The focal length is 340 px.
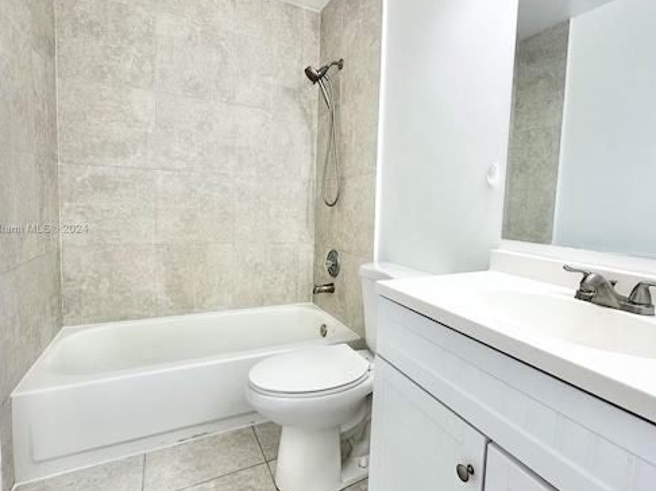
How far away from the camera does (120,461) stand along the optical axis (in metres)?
1.49

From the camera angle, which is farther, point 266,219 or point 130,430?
point 266,219

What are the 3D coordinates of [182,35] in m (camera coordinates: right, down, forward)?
(-0.80, -1.18, 1.92)

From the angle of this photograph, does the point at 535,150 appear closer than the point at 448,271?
Yes

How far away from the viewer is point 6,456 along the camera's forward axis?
130cm

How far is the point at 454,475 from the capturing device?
683 millimetres

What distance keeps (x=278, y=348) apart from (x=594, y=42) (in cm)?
168

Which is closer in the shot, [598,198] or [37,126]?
[598,198]

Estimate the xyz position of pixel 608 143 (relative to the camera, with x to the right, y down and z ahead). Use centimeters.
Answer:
(73, -27, 84)

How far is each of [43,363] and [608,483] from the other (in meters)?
1.92

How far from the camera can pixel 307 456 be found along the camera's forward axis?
1.29 m

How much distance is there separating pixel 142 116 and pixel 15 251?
926 millimetres

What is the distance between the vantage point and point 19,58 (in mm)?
1349

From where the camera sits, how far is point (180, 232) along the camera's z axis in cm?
206

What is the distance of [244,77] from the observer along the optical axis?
2.08 meters

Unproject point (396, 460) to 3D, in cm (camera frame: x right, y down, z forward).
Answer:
(17, 52, 85)

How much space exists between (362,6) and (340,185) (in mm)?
953

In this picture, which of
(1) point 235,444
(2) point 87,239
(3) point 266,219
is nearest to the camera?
(1) point 235,444

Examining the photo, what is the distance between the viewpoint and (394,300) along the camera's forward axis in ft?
2.77

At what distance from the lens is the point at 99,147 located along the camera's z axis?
6.07 feet

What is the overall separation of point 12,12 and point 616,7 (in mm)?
1964

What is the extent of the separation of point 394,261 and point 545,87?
92 centimetres

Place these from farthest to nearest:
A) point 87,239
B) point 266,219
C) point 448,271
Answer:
1. point 266,219
2. point 87,239
3. point 448,271
